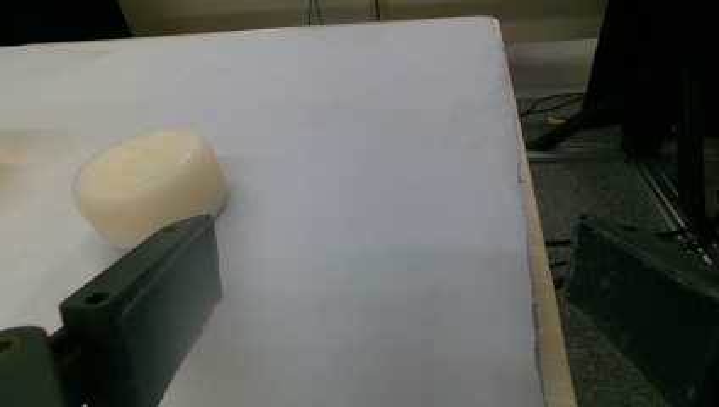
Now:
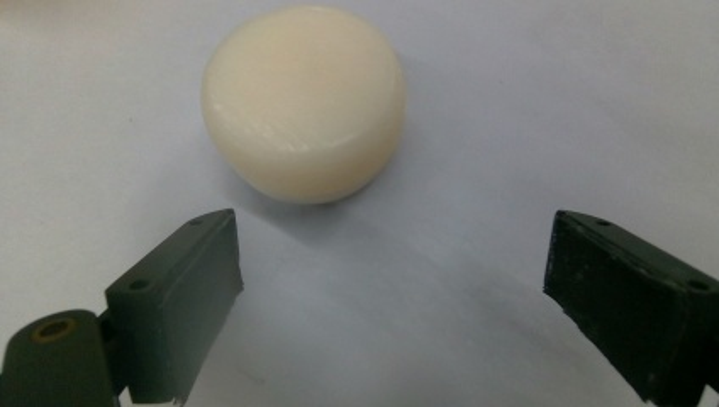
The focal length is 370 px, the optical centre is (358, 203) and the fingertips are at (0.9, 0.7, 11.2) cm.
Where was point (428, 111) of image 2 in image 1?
[250, 176]
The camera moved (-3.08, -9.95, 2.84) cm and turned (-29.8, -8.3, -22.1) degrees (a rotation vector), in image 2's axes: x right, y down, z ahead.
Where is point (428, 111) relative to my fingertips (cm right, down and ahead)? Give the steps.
Match in image 1: (250, 176)
Lens distortion: small
Corrected for the turn = (250, 176) rotated by (29.8, 8.3, 22.1) degrees = (352, -76)
Parallax in y = -76 - 111 = -187 px
Pixels from centre = -76 - 203 = -279 px
Depth = (focal length × move down - pixels from centre × move ahead) / parallax = (370 × (-9.95) - (-279) × 2.84) / (-187) = (-3681.5 - (-792.36)) / (-187) = -2889.14 / (-187) = 15.4 cm
Right of the camera = (x - centre x) × depth / focal length = (428 - 358) × 15.4 / 370 = 2.9 cm
Down from the camera = (y - centre y) × depth / focal length = (111 - 203) × 15.4 / 370 = -3.8 cm
From the fingertips = (right, down, depth) - fingertips = (2.9, -3.8, 15.4) - (0.9, 0.7, 11.2) = (2.0, -4.5, 4.2) cm
Between the fingers? no
